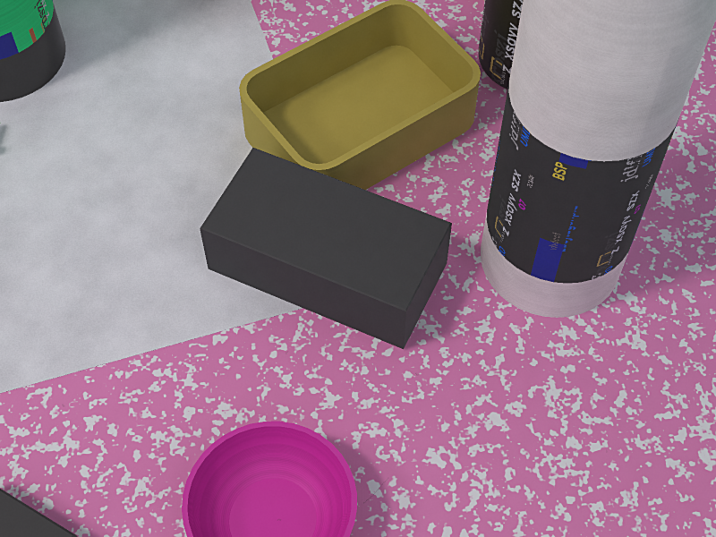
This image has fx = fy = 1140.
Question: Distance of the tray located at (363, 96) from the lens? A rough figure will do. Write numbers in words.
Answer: seven hundred eighty millimetres

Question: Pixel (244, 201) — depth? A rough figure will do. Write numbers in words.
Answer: six hundred seventy-nine millimetres

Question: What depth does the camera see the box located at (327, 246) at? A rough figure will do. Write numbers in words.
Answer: six hundred sixty-two millimetres

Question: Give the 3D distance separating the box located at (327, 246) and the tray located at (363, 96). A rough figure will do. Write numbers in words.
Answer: one hundred fifty-nine millimetres

